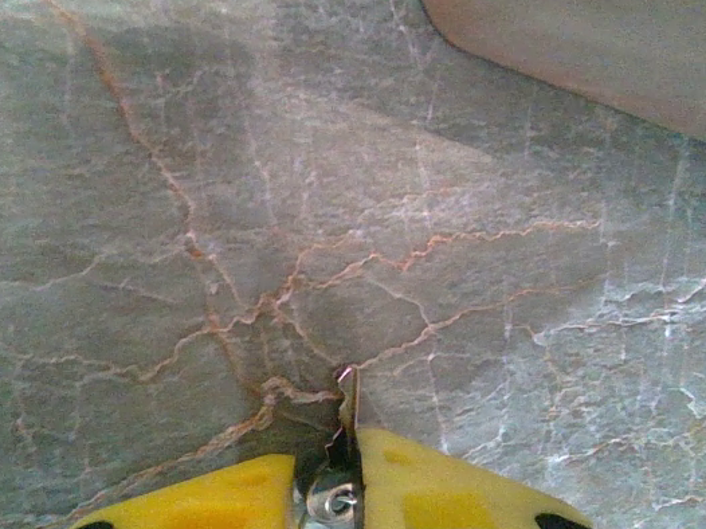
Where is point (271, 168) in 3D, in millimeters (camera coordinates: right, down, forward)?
(-12, -14, 78)

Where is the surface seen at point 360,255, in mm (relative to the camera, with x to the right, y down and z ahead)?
(1, -1, 87)

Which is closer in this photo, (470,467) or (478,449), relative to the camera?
(470,467)

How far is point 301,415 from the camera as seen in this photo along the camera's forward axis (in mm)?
91

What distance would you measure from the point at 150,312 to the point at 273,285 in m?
0.019

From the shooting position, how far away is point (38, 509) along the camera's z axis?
7.8 centimetres

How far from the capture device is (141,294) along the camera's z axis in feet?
0.249

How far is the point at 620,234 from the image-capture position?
0.107 metres

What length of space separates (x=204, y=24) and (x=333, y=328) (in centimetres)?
5.0

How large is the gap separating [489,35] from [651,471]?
0.109 m

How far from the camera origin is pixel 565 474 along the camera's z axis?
0.119m

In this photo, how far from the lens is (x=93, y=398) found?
77mm

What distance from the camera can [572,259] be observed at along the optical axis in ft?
0.341

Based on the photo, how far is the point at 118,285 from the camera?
7.4cm

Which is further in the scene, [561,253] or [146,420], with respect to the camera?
[561,253]

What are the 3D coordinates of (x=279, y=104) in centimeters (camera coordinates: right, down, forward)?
(-1.1, -2.3, 7.6)

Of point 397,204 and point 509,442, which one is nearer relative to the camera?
point 397,204

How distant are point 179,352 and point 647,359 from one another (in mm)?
99

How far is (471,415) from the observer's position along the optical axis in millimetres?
105

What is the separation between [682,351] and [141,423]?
11.5 centimetres

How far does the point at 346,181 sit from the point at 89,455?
5.9 centimetres
